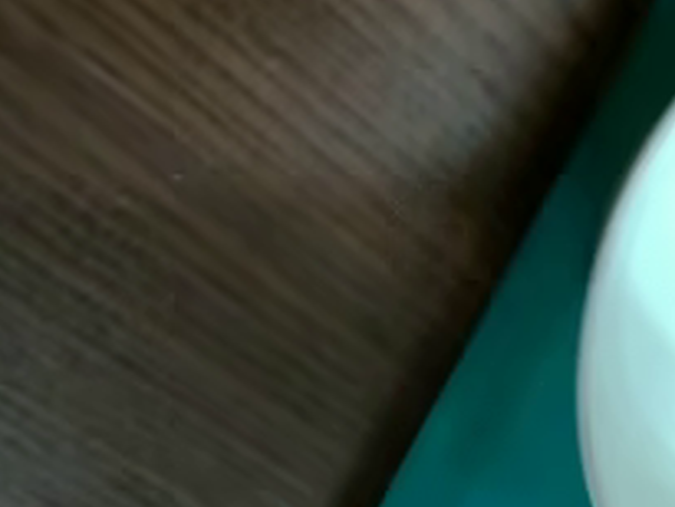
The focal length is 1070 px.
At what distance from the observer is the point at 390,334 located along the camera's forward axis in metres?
0.184

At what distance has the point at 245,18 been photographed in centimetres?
17.4

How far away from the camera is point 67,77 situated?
0.577 feet

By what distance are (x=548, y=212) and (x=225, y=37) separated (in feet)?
0.185

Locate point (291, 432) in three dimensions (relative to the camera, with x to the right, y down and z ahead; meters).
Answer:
(-0.007, 0.031, 0.187)

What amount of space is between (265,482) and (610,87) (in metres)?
0.089

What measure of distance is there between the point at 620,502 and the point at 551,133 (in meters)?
0.066

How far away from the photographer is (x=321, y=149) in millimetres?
178

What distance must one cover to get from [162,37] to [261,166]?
2.3 cm

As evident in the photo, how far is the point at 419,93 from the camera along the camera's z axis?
0.177 metres

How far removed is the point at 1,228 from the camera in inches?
7.10

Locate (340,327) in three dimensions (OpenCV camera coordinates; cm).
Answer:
(0.1, 1.2, 18.4)

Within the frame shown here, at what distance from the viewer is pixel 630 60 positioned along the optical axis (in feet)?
0.540

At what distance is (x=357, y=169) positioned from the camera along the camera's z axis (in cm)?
17.9

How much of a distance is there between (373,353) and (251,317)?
21mm

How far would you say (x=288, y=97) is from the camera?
0.177m

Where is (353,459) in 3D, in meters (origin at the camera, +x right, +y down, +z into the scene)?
(0.003, 0.036, 0.188)
